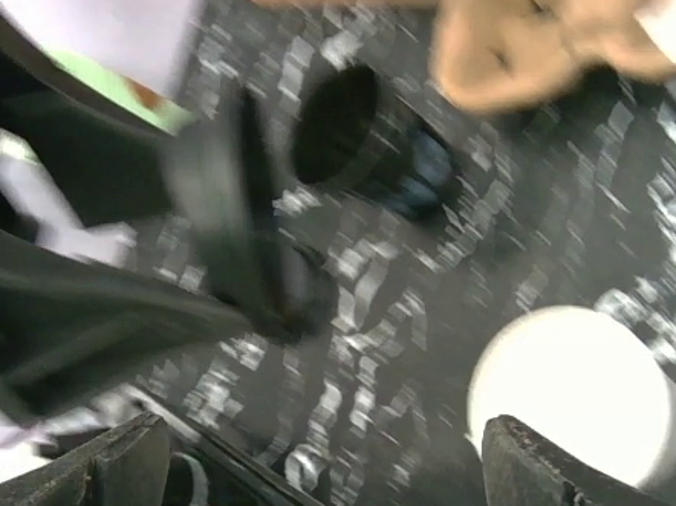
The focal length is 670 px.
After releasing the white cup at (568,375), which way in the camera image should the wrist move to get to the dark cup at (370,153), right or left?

left

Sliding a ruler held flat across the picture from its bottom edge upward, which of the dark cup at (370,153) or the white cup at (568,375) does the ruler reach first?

the white cup

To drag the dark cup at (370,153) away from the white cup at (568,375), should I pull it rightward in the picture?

no

